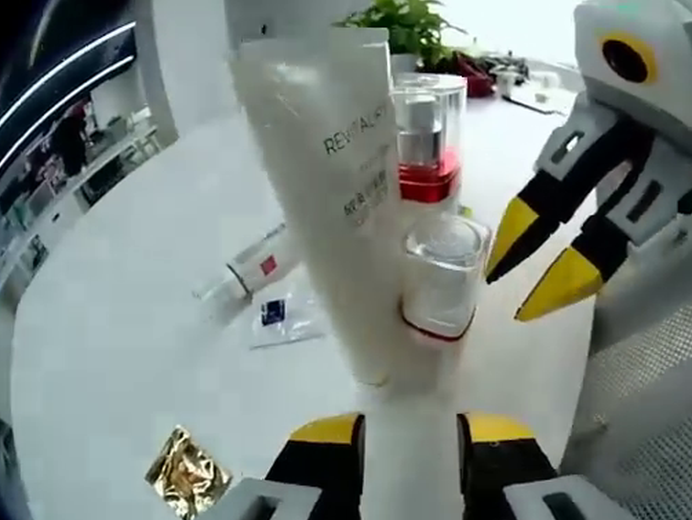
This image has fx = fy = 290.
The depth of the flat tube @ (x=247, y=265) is 25.1 cm.
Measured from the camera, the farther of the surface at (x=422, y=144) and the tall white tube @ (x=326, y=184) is the surface at (x=422, y=144).
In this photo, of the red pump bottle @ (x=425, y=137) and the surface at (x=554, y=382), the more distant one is the surface at (x=554, y=382).
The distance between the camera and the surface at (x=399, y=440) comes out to 15.2 cm.
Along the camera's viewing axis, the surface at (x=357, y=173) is 7.3 cm out.
